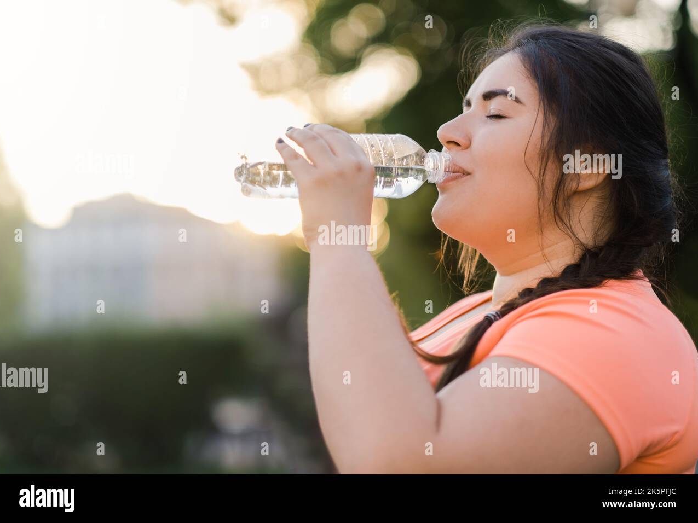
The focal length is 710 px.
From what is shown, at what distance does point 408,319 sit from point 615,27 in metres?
2.86

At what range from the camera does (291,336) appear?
15.0 meters

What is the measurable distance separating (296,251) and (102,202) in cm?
2336

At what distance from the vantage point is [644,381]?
4.45 feet

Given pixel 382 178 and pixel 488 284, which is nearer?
pixel 382 178

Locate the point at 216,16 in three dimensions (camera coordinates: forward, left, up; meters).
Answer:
(7.85, 1.46, 2.70)

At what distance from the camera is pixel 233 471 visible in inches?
309

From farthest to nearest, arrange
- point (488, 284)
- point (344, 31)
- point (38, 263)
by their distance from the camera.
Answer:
point (38, 263) > point (344, 31) > point (488, 284)

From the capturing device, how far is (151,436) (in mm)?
8097

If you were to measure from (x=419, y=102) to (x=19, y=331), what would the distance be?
5.77m

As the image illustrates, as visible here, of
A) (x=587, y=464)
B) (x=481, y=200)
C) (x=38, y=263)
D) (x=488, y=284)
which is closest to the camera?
(x=587, y=464)

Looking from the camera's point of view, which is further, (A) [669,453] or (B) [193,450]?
(B) [193,450]

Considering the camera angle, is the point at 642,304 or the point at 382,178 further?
the point at 382,178

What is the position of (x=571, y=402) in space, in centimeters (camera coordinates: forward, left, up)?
(130, -41, -26)

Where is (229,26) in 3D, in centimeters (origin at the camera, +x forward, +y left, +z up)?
(791, 133, 260)

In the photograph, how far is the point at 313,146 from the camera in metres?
1.57

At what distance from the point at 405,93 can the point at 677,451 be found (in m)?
5.88

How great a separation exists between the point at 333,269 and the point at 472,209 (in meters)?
0.54

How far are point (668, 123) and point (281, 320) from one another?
13.6 m

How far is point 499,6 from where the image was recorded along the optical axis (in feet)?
22.0

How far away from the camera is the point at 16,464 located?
26.4ft

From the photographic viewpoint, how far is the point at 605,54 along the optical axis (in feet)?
6.07

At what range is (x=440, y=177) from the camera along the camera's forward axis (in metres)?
1.95
